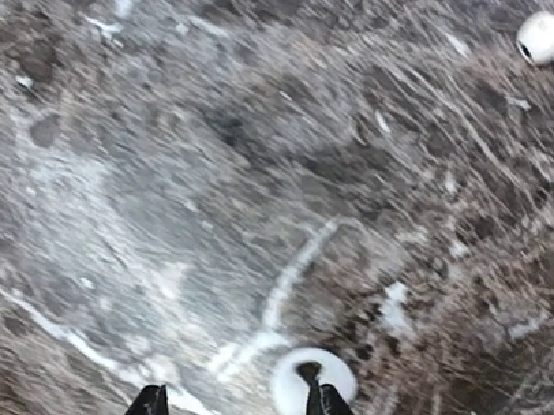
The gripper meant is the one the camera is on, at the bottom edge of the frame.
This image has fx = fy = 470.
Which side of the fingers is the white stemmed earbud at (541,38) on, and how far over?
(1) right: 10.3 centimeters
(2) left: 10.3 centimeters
(1)
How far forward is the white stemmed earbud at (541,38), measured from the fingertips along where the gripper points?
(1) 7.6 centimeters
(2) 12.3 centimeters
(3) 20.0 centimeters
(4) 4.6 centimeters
(1)
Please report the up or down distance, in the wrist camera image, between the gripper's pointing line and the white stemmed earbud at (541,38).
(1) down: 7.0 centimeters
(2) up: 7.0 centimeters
(2)
